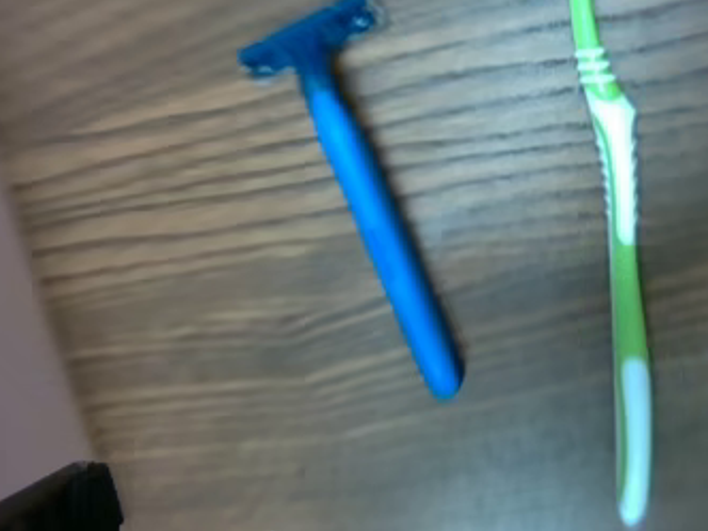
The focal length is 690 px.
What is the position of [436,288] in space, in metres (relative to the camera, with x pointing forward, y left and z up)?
(0.202, -0.025, -0.007)

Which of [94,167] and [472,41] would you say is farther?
[94,167]

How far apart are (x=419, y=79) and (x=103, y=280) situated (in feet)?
0.404

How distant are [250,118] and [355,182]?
46 mm

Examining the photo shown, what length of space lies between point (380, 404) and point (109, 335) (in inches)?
3.72

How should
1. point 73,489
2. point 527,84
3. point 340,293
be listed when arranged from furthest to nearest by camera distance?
point 340,293
point 527,84
point 73,489

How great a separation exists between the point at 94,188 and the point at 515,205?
0.135 metres

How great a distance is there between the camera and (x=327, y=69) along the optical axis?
0.616 feet

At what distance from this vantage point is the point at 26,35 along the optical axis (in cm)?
23.1

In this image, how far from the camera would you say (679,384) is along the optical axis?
184 millimetres

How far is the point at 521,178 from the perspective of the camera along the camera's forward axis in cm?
18.9

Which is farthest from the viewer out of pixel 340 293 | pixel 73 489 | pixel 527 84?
pixel 340 293

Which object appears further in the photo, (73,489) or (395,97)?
(395,97)

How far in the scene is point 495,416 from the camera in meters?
0.203

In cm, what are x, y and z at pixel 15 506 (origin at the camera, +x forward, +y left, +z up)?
(8.4, 3.8, -2.7)

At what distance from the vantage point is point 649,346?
0.185 meters

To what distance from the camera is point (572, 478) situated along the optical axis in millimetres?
198

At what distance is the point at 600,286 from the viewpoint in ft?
0.612

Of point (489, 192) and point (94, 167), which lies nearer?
point (489, 192)

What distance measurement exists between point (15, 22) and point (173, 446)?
14.6 cm

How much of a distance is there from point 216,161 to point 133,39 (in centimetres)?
4.5

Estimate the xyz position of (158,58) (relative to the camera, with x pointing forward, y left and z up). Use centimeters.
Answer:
(21.8, 5.9, 6.3)

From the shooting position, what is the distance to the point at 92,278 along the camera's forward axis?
0.239 meters
